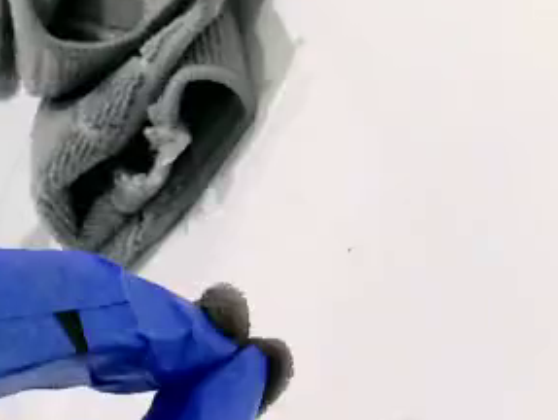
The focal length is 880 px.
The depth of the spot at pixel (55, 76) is 28.7 cm.
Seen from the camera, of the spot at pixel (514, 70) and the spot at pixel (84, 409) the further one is the spot at pixel (84, 409).
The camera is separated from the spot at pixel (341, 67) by 24.2 cm.
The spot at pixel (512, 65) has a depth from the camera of 18.8 cm.
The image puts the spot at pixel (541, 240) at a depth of 16.2 cm.
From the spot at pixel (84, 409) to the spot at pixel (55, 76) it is 10.6 cm.
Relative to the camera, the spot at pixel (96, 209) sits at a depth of 29.5 cm.
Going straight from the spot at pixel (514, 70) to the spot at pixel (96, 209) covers 15.7 cm.
